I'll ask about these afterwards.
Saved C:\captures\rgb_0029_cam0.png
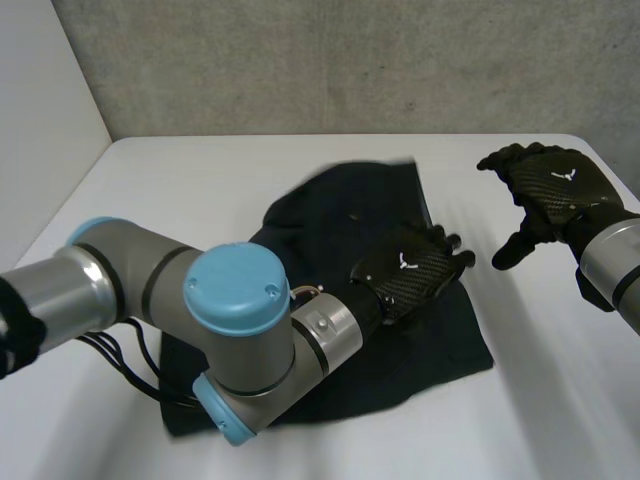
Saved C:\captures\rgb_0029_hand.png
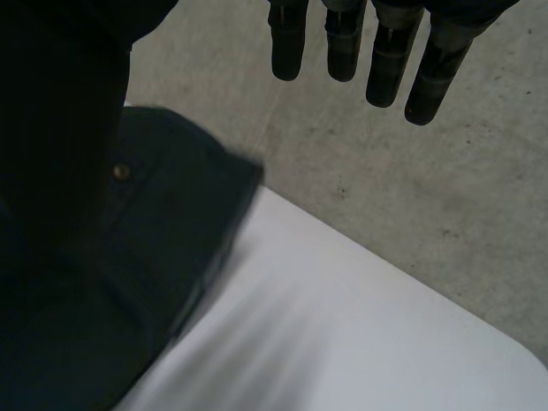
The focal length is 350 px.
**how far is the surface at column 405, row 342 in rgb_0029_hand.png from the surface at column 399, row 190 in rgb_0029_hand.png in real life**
27.5 cm.

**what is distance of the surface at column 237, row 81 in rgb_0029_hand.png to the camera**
73.3 cm.

